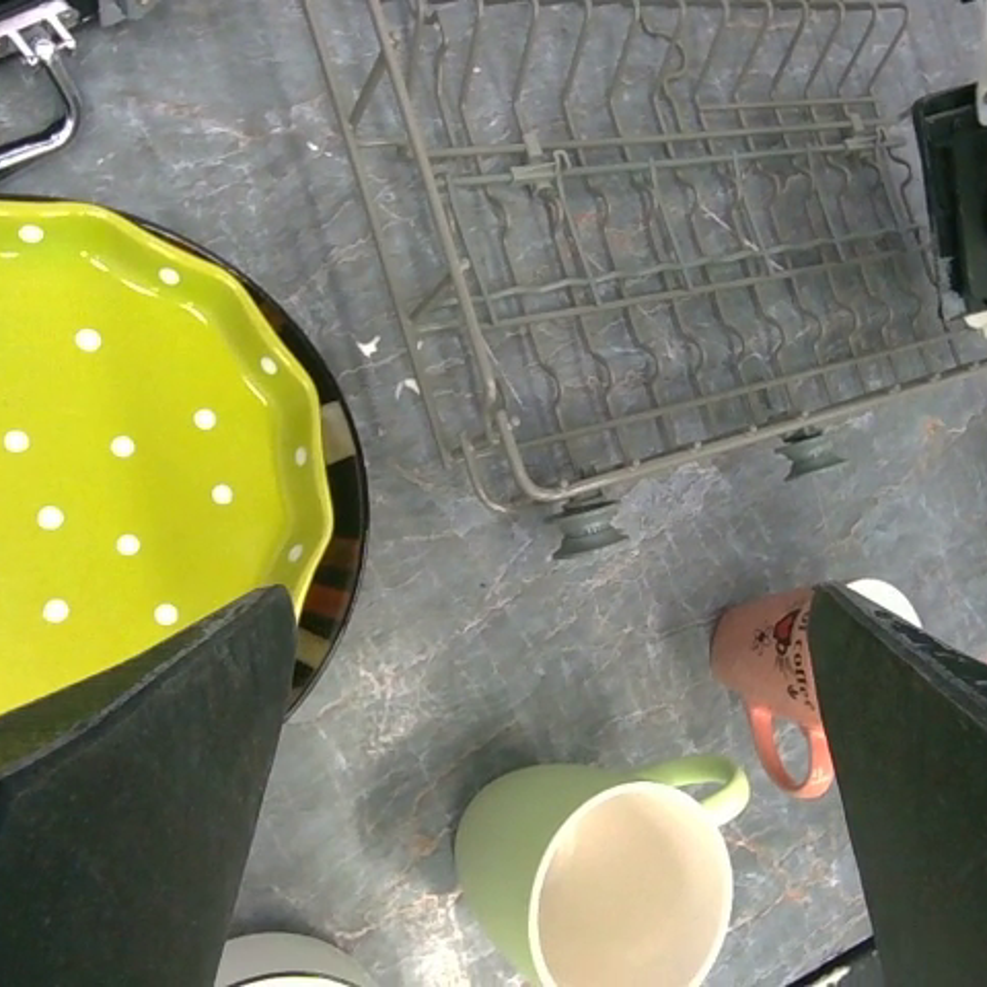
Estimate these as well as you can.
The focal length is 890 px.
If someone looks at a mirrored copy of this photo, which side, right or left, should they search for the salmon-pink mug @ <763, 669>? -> Left.
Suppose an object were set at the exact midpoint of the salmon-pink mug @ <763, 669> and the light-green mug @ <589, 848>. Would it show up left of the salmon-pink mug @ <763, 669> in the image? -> Yes.
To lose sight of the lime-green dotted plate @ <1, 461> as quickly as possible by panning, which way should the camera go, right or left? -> Right.
